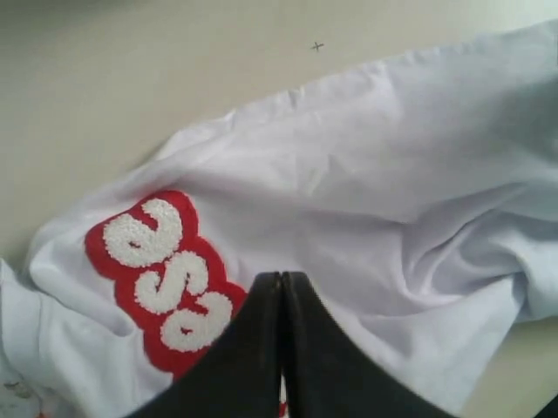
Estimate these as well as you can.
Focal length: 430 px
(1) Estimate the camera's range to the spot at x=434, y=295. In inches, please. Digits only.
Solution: 11.8
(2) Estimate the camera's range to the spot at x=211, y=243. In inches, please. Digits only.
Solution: 11.5
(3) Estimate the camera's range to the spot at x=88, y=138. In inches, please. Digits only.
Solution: 11.7
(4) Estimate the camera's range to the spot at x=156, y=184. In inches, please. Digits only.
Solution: 11.7
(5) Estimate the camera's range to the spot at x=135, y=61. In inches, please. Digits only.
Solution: 12.2
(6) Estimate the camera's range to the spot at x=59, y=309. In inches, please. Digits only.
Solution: 10.6
